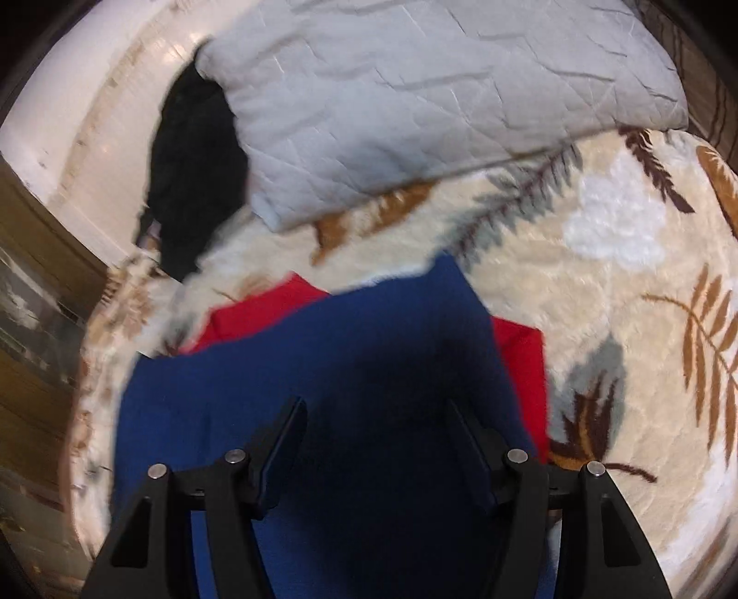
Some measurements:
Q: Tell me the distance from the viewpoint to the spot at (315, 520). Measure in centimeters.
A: 11 cm
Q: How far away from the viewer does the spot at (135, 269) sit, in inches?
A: 17 in
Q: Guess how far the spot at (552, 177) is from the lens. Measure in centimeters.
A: 18 cm
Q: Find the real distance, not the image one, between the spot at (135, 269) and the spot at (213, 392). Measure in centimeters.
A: 48 cm
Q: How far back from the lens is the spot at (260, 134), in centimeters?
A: 20 cm
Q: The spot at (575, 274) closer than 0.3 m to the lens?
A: yes
